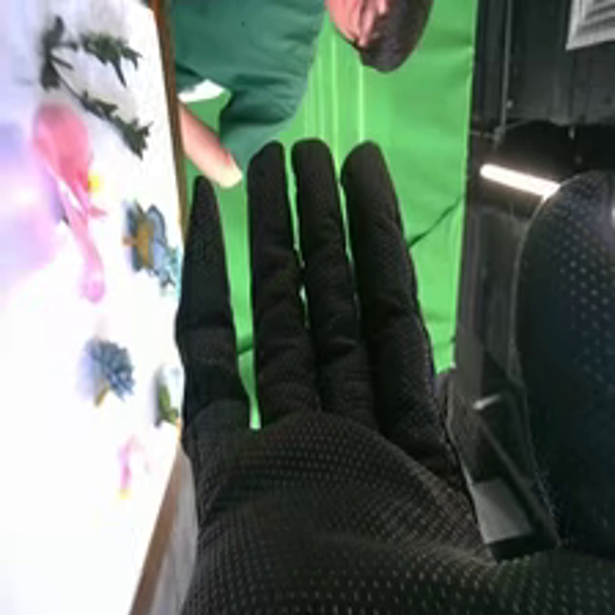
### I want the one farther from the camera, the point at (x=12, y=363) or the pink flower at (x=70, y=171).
the pink flower at (x=70, y=171)

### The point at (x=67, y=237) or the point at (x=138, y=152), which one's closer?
the point at (x=67, y=237)

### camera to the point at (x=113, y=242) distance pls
about 27.5 cm

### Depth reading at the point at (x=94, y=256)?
about 24.6 cm

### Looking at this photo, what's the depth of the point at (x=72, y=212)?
about 22.2 cm

